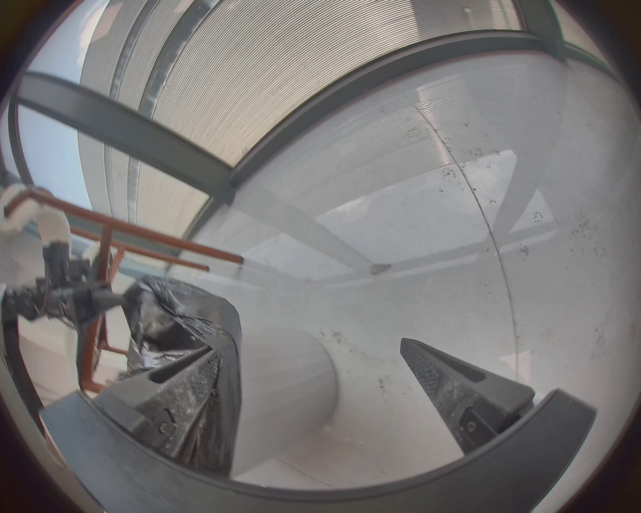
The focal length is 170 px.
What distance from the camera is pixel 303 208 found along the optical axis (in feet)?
1.330

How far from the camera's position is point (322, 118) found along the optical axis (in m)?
0.496

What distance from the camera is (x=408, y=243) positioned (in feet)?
0.772

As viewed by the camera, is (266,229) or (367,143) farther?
(266,229)

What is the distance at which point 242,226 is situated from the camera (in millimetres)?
598

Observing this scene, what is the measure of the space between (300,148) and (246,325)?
559 mm

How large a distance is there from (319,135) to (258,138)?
0.362 metres

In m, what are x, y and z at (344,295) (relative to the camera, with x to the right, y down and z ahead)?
(0.039, 0.061, 0.277)

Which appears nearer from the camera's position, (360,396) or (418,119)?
(360,396)

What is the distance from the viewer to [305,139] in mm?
512

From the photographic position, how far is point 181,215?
1.043 m

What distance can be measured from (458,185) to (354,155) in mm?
231

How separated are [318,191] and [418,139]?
239mm

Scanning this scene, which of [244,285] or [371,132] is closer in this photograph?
[371,132]

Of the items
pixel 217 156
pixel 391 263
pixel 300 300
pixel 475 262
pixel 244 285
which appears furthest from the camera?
pixel 217 156

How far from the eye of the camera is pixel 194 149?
0.606 meters

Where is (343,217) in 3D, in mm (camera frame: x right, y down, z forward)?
(45, -75, 322)

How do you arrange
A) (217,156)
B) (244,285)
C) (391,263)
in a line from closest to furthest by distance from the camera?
(391,263) < (244,285) < (217,156)

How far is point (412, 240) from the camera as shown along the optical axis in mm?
232

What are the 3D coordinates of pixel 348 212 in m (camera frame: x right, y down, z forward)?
(0.054, -0.083, 0.318)

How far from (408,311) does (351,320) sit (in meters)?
0.087

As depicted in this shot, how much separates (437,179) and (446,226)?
84 mm

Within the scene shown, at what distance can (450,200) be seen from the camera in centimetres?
21.0
